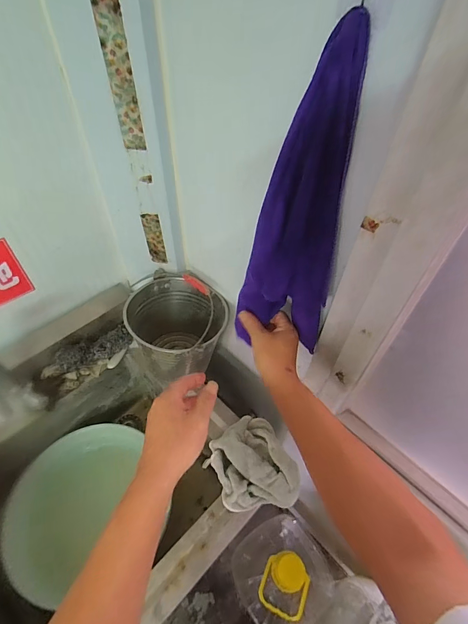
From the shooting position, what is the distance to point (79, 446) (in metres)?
0.842

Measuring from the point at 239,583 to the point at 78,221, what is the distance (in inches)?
44.99

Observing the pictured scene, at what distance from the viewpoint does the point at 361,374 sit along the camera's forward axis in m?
0.545

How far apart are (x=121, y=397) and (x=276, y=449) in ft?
1.725

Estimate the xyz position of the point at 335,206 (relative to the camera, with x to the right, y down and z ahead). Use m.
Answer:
(0.123, -0.128, 0.409)

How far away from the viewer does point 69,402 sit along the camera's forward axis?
83.5cm

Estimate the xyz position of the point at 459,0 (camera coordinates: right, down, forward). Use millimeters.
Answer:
(162, -223, 241)

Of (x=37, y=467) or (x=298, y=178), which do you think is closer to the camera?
(x=298, y=178)

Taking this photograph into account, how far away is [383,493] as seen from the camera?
37.0 cm

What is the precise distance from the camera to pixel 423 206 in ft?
1.055

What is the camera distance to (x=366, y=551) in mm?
357

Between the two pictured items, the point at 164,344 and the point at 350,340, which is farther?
the point at 164,344

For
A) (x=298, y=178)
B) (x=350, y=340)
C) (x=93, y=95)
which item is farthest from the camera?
(x=93, y=95)

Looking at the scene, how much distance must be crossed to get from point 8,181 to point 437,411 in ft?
2.959

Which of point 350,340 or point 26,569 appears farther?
point 26,569

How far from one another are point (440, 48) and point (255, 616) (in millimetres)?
1354

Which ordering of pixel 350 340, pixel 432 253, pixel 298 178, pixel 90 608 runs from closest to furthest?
pixel 90 608, pixel 432 253, pixel 298 178, pixel 350 340

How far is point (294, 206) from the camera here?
1.393 feet

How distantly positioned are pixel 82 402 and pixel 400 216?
84.3cm

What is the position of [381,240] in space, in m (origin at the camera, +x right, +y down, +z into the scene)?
(0.168, -0.081, 0.381)

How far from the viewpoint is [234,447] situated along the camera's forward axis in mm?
711

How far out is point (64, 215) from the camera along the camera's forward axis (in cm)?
71.0

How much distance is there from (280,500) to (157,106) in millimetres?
744
